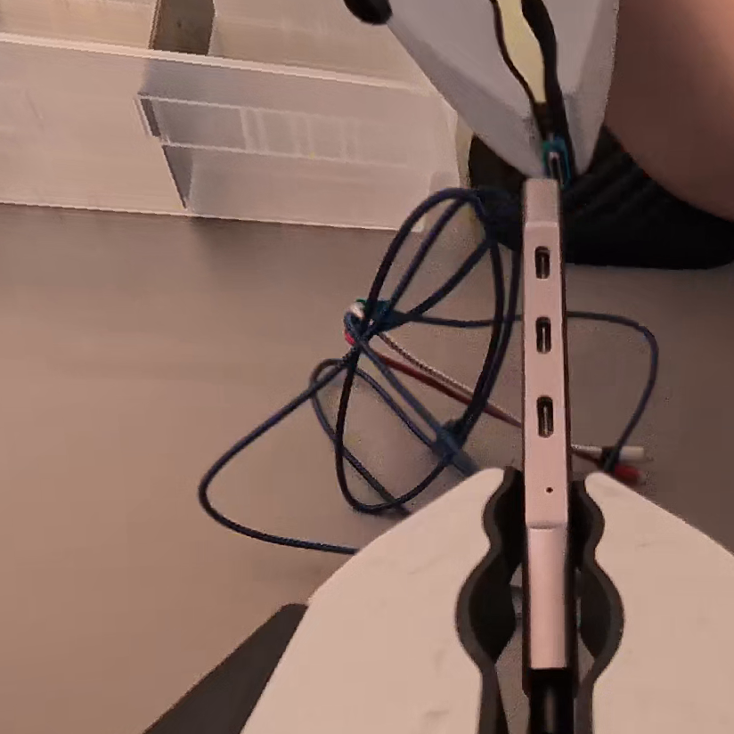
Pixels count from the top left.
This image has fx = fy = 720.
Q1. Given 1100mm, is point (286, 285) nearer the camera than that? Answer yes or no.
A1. yes

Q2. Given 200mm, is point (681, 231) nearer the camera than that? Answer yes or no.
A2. no

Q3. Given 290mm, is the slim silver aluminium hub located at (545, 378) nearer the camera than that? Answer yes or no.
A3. yes

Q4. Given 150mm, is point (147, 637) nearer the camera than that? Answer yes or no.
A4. no

